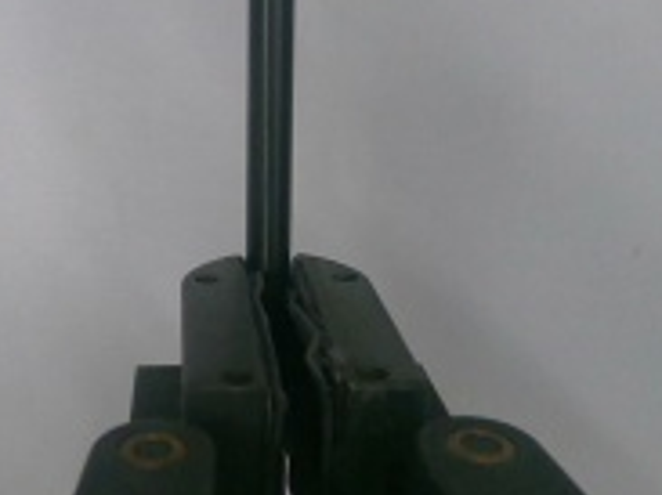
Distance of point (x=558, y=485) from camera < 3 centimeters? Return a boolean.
False

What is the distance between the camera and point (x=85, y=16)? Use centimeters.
15.6

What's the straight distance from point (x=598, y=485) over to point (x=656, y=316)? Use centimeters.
3.5

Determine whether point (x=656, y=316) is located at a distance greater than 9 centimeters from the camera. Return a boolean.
True

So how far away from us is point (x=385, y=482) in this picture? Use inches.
3.0

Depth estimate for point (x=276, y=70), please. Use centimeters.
8.7

